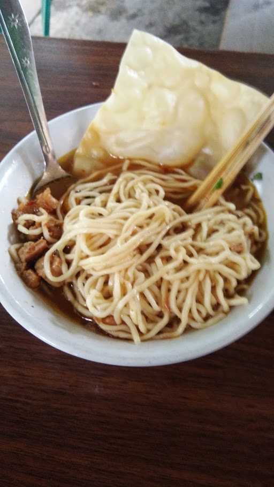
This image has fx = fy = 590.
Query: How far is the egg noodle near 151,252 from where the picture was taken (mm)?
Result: Roughly 323 mm from the viewpoint.
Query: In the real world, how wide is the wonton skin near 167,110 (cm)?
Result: Maybe 10.8 cm.
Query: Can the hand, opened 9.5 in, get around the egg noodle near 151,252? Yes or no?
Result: Yes.
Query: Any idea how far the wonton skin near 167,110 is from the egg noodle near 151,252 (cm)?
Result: Just about 9.5 cm.
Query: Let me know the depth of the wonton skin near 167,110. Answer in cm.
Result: 36.0 cm, roughly.
